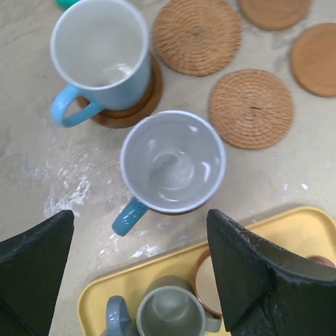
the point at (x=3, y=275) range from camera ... 2.9 inches
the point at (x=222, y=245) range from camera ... 4.7 inches
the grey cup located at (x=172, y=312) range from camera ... 12.0 inches
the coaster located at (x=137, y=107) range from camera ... 12.8 inches
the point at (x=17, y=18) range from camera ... 13.7 inches
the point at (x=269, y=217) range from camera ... 12.7 inches
